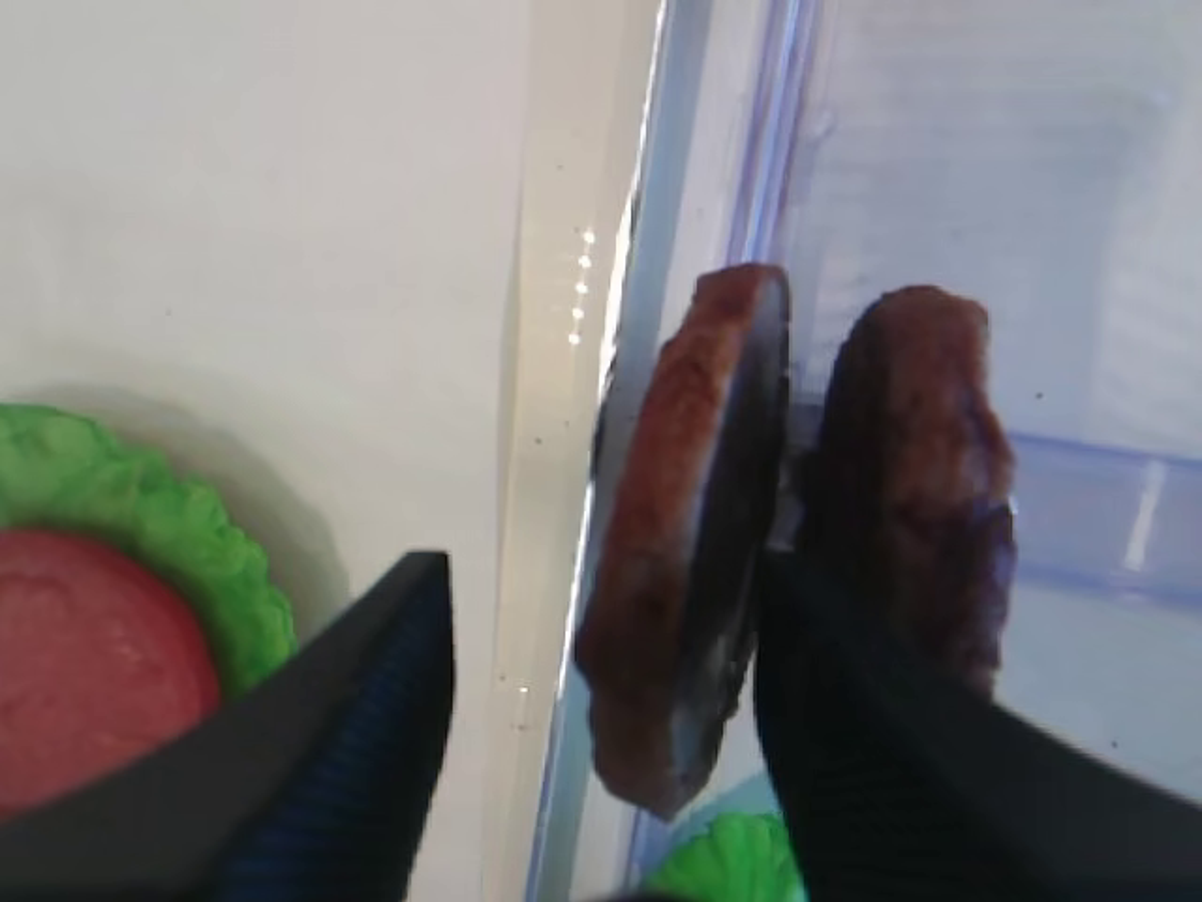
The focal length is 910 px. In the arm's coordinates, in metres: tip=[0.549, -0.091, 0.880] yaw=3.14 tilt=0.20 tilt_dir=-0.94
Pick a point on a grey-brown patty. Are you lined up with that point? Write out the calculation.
Grey-brown patty: at (684, 547)
Spot straight below the gripper: (602, 610)
Error right in the image ≈ 0.010 m
Error up in the image ≈ 0.009 m
Image right, in the arm's axes = (cos(yaw), sin(yaw)) = (cos(3.14), sin(3.14)) = (-1.000, 0.002)
Image up, in the arm's axes = (-sin(yaw), cos(yaw)) = (-0.002, -1.000)
Move = error right * image right + error up * image up = 0.010 * (-1.000, 0.002) + 0.009 * (-0.002, -1.000) = (-0.010, -0.009) m
New position = tip + move = (0.549, -0.091) + (-0.010, -0.009) = (0.539, -0.100) m
Length of the move = sqrt((-0.010)^2 + (-0.009)^2) = 0.013 m
Lined up (within 0.02 m)? 0.013 < 0.02, so yes
